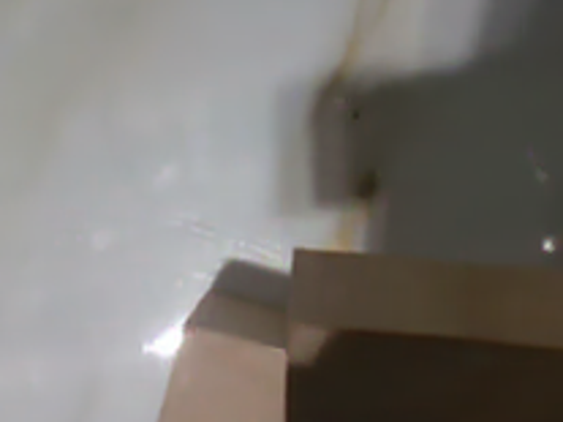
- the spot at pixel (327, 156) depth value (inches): 15
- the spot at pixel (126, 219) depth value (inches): 16
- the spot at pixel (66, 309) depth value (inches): 16
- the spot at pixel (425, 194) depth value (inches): 15
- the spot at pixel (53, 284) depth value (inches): 16
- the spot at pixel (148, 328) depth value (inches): 16
